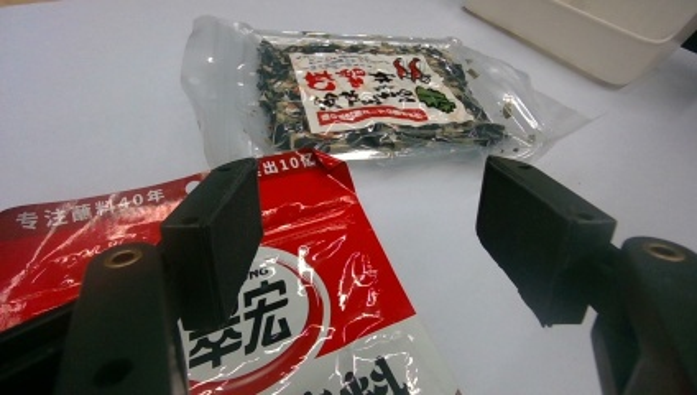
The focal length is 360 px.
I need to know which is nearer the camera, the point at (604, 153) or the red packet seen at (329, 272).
the red packet seen at (329, 272)

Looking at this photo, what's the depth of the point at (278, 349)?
5.9 inches

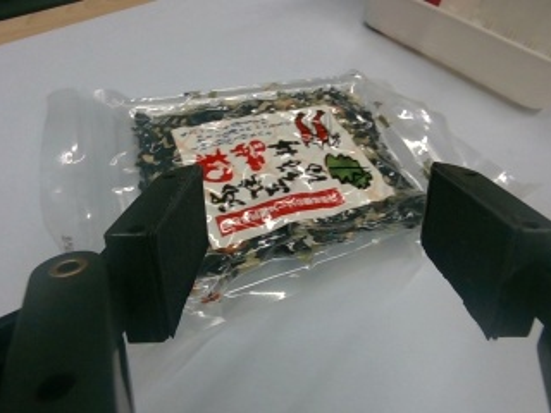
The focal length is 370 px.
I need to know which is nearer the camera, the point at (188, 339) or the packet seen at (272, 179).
the point at (188, 339)

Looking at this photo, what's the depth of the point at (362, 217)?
8.7 inches

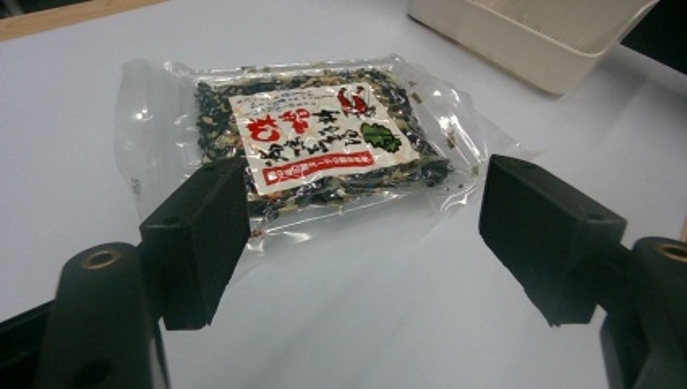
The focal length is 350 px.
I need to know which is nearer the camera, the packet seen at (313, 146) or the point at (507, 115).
the packet seen at (313, 146)

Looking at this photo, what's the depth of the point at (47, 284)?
7.2 inches

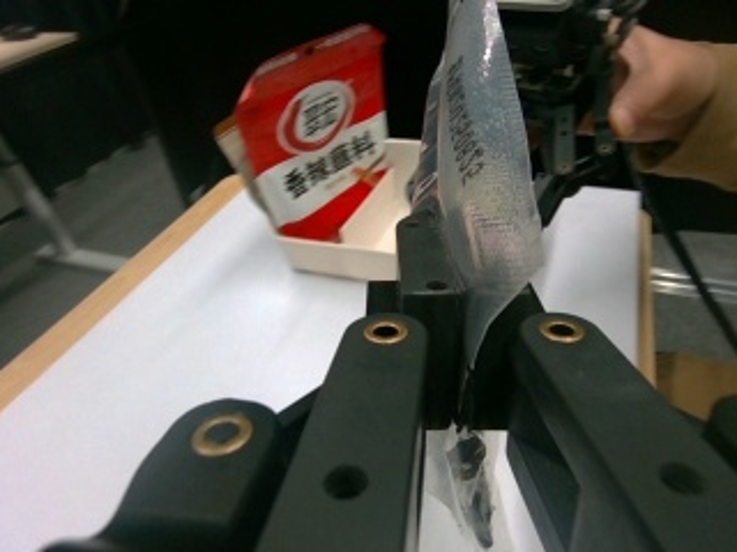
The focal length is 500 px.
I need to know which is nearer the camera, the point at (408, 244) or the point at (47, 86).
the point at (408, 244)

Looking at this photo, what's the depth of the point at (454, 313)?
3.5 inches

